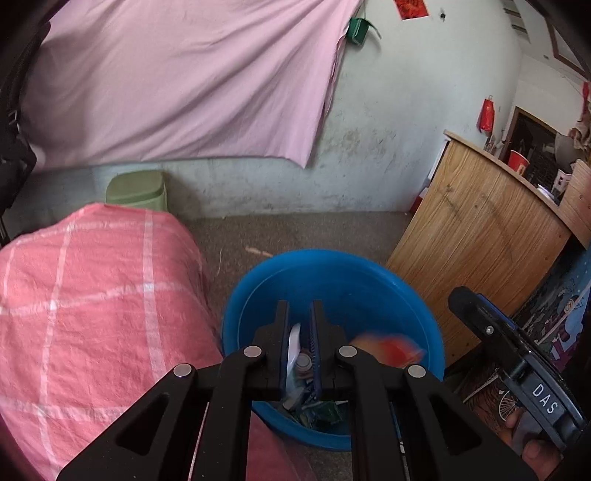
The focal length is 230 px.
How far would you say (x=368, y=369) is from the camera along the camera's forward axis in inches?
2.58

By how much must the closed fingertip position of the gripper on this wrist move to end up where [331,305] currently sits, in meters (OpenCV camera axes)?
(0.058, 0.056, 0.232)

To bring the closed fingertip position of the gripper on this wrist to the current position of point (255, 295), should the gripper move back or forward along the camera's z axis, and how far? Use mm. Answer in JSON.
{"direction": "forward", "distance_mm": 131}

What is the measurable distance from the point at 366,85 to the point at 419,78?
0.471m

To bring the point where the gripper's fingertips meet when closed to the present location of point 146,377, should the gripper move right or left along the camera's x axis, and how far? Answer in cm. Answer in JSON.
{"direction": "left", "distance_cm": 9.0}

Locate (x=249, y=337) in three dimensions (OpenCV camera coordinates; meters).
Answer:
(-0.053, 0.098, 0.236)

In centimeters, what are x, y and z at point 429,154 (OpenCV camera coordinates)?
(105.6, -75.1, 146.1)

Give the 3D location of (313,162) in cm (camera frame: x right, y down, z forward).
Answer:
(8.6, -45.3, 112.2)

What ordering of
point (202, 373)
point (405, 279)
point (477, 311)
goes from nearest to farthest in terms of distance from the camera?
point (202, 373), point (477, 311), point (405, 279)

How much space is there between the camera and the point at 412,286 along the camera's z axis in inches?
23.53

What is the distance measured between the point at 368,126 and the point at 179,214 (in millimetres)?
1109

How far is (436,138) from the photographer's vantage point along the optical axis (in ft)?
4.491

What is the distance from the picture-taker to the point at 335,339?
0.088 meters

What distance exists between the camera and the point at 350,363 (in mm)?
69

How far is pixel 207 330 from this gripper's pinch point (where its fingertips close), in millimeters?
87

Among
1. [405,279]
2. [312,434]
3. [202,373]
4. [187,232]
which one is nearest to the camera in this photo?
[202,373]

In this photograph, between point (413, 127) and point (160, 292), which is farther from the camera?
point (413, 127)

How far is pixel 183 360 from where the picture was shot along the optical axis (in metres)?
0.119

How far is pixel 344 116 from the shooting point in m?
0.998

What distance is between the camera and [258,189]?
108.9cm

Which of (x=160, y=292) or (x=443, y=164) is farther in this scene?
(x=443, y=164)

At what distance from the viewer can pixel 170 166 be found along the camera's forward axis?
80.4 cm

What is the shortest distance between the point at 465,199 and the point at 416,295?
329 millimetres

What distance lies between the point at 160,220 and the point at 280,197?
0.984m

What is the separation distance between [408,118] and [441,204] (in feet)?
3.435

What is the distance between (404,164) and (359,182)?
1.375 feet

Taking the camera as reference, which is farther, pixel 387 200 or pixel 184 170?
pixel 387 200
